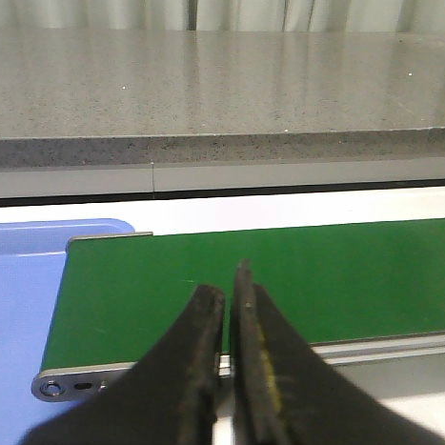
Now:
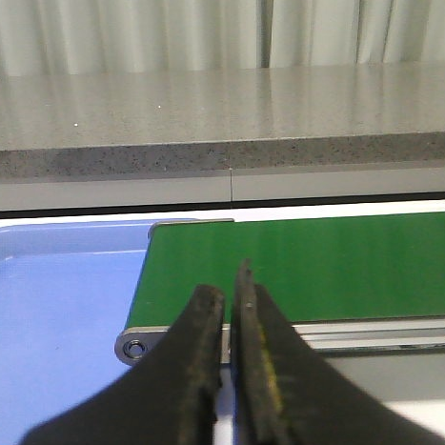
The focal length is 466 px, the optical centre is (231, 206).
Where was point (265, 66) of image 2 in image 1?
[191, 27]
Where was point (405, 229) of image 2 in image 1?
[311, 243]
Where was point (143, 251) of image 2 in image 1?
[62, 253]
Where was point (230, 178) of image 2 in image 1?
[151, 170]
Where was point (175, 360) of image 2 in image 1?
on the gripper
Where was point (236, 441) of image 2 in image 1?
on the gripper
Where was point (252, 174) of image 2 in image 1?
[174, 168]
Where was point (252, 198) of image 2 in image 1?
[174, 190]
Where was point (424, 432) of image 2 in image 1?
on the gripper
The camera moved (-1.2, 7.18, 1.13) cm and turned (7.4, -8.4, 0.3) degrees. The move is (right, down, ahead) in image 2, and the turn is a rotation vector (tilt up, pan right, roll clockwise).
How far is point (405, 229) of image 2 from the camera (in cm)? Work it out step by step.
In image 1: (311, 243)
Lens distortion: small
Without the rotation = (311, 243) rotated by (-7.4, 8.4, -0.3) degrees = (386, 307)
Shift in y = 307 − 229 = 78 px
Pixels from centre = 307 − 206 = 101 px
Depth = (focal length × move down − pixels from centre × move ahead) / shift = (466 × 7.18 − 101 × 1.13) / 78 = (3345.88 − 114.13) / 78 = 3231.75 / 78 = 41.4 cm
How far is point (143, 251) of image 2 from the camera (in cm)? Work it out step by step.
In image 1: (62, 253)
Lens distortion: small
Without the rotation = (62, 253) rotated by (-7.4, 8.4, -0.3) degrees = (134, 313)
Shift in y = 313 − 251 = 62 px
Pixels from centre = 313 − 206 = 107 px
Depth = (focal length × move down − pixels from centre × move ahead) / shift = (466 × 7.18 − 107 × 1.13) / 62 = (3345.88 − 120.91) / 62 = 3224.97 / 62 = 52.0 cm
